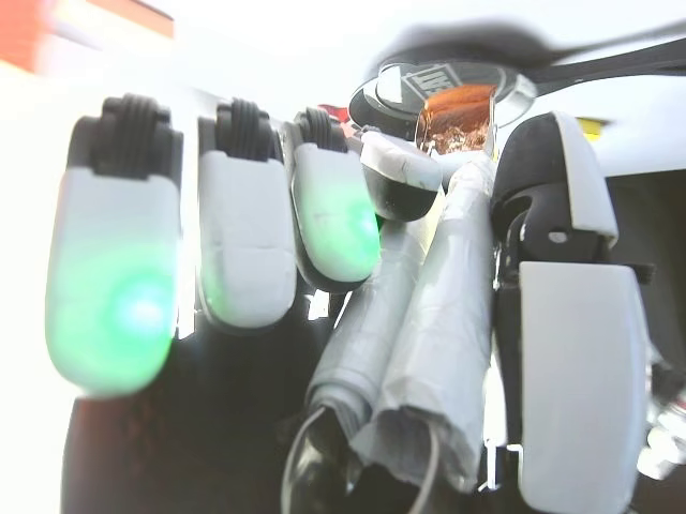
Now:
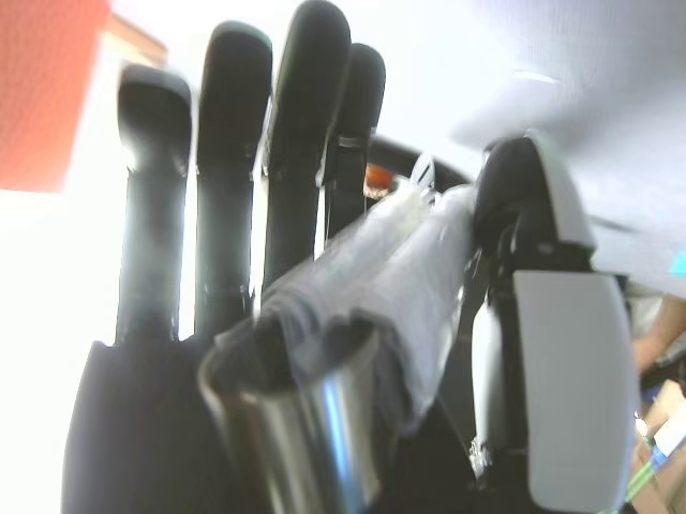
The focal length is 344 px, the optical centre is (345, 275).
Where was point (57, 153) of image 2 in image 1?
[12, 16]
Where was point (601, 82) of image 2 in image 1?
out of view
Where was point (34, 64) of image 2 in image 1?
out of view
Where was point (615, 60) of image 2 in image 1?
out of view
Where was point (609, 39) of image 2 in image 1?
out of view
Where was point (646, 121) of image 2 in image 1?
out of view
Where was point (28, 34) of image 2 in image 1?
out of view
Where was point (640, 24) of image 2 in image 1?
out of view
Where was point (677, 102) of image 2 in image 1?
out of view
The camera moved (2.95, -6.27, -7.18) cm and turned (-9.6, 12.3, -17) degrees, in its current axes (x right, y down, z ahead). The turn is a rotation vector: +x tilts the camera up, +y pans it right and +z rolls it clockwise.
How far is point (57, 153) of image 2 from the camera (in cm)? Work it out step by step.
Match in image 1: (12, 16)
Lens distortion: too large to triangulate
Depth by eye ≈ 12.3 cm
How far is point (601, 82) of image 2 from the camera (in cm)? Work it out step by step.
Match in image 1: out of view, so can't triangulate
Depth by eye ≈ 12.0 cm
